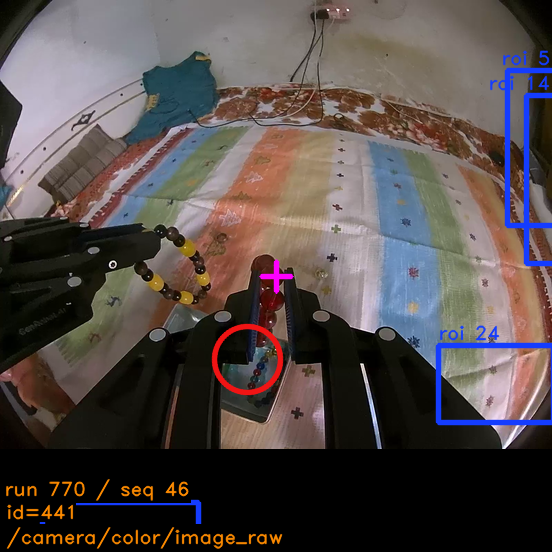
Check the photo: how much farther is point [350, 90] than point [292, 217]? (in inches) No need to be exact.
14
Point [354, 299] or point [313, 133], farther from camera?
point [313, 133]
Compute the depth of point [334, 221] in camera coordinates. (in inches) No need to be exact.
14
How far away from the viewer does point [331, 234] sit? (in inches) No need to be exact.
14
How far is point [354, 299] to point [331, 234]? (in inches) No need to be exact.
5
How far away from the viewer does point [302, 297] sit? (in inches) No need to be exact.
4
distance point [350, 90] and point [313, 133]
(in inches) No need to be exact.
16
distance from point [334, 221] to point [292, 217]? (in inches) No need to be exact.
3
